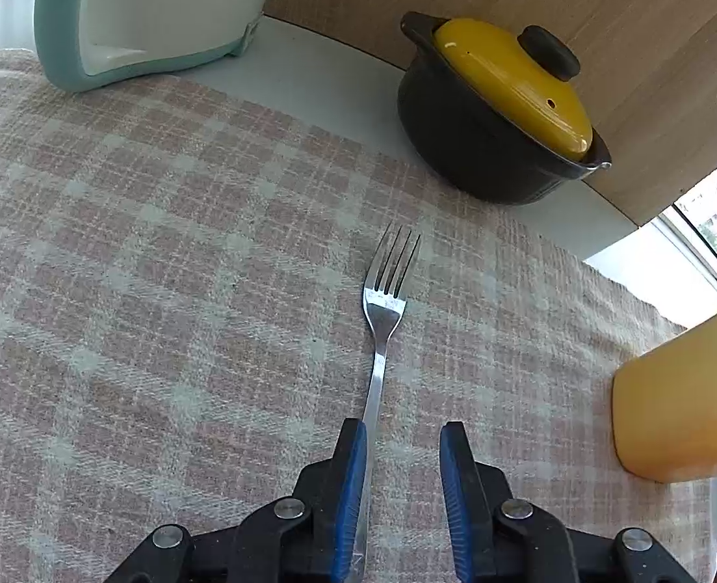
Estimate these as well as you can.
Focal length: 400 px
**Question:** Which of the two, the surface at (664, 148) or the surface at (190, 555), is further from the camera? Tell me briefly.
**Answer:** the surface at (664, 148)

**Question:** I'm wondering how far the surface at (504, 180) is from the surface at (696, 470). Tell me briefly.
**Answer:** Roughly 0.253 m in a straight line.

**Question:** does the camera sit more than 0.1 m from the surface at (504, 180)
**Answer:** yep

